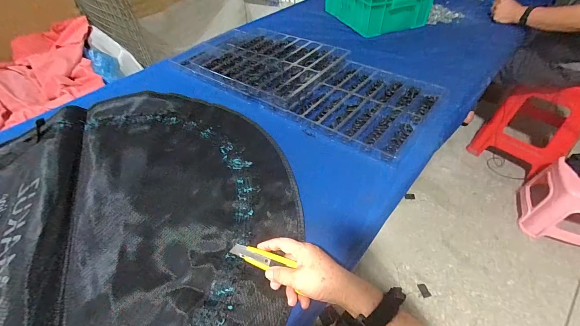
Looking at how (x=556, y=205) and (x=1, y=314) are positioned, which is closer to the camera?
(x=1, y=314)

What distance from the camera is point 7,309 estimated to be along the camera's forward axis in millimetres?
428

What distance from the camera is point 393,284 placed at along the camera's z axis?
1124mm

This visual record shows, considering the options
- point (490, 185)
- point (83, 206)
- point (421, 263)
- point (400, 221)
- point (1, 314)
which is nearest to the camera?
point (1, 314)

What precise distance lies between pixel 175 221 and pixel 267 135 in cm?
30.4

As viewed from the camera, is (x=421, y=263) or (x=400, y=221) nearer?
(x=421, y=263)

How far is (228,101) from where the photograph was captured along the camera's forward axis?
0.828 meters

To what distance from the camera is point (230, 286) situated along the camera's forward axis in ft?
1.459

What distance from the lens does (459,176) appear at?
59.25 inches

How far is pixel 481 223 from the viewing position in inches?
51.02

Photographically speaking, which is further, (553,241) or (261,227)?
(553,241)

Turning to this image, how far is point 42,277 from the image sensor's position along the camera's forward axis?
1.528 ft

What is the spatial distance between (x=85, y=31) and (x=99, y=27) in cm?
9.8

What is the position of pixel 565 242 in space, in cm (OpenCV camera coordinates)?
(121.6, 35.1, 118.2)

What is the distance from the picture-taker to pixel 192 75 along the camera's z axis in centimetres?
93.1

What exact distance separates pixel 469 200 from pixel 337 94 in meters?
1.089

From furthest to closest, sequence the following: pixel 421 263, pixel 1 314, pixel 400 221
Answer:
pixel 400 221 → pixel 421 263 → pixel 1 314

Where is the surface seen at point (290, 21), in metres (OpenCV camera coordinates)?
(0.003, -0.654, 1.237)

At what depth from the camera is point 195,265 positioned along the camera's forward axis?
475 millimetres

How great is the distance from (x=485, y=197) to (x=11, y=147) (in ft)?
6.356

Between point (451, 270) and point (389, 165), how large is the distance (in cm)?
85.4

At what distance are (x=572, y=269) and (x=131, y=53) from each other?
2529 millimetres

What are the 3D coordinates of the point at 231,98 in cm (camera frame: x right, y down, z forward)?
(-18.1, -19.9, 82.5)
